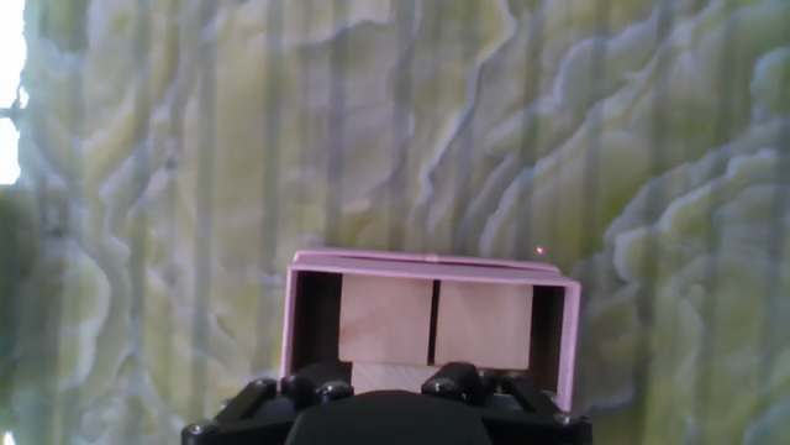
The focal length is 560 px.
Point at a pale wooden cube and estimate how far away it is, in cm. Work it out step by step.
Position in the image: (484, 317)
Opposite edges: (437, 322), (530, 327)
Size in pixels = √((530 − 437)² + (327 − 322)²) = 93 px
Actual size ≈ 4.8 cm
Depth = focal length × actual size / size in pixels = 560 × 4.8 / 93 = 28.9 cm
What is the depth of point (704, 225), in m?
0.351
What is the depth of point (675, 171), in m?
0.349
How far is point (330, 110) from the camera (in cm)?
34.4
